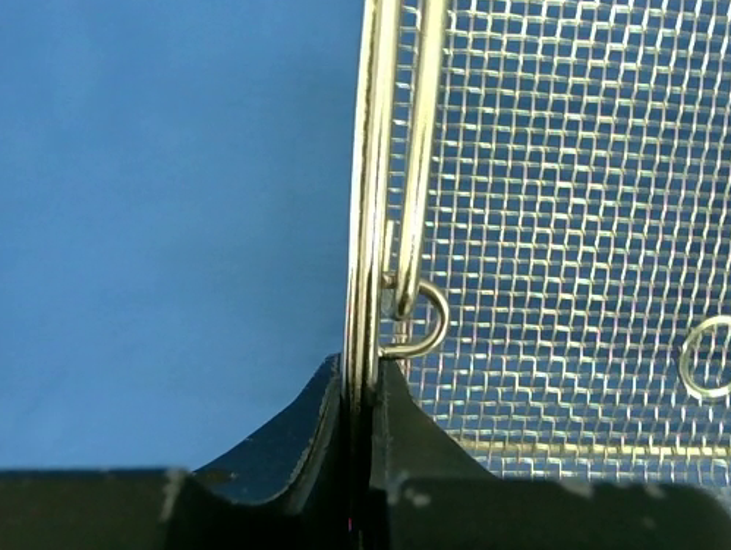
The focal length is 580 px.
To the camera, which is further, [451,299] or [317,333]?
[317,333]

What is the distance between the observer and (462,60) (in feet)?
0.609

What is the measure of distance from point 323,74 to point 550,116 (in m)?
0.085

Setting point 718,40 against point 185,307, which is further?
point 185,307

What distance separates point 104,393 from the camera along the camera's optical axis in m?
0.251

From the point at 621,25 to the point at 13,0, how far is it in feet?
0.711

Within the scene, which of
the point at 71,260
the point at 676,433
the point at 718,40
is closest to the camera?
the point at 718,40

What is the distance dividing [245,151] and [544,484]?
21.1 cm

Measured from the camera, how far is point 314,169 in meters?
0.227

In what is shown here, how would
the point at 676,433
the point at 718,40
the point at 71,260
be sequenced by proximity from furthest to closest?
the point at 71,260 → the point at 676,433 → the point at 718,40

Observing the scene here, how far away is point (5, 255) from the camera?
240 millimetres

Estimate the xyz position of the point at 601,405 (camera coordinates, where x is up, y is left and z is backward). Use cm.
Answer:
(-4.9, -8.9, -21.1)

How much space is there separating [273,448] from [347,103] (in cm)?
16.4

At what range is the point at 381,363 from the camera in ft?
0.455

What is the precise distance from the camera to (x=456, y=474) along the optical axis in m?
0.073

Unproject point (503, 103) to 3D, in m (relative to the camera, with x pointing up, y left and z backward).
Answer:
(0.056, -0.045, -0.189)

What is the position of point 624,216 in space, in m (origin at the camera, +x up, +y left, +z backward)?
(0.020, -0.090, -0.198)

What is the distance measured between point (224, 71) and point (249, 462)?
0.179 metres

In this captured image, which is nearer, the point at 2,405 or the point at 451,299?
the point at 451,299

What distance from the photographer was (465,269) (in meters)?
0.199

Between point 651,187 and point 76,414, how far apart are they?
25.0 cm

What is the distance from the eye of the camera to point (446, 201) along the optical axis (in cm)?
19.3

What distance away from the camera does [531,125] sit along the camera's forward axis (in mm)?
191
